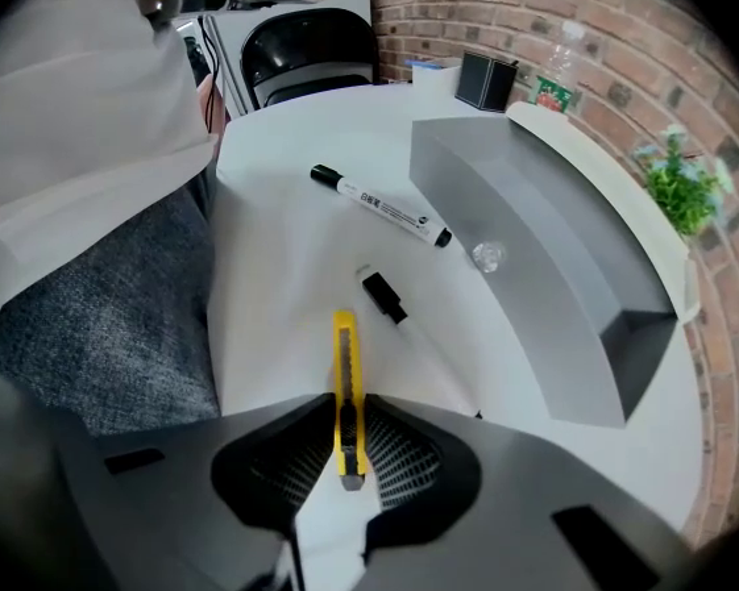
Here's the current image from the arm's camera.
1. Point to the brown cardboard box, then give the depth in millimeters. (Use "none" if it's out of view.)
none
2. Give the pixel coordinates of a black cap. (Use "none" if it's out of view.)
column 326, row 175
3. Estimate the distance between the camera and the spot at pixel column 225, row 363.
107 mm
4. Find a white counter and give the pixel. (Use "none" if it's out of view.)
column 275, row 244
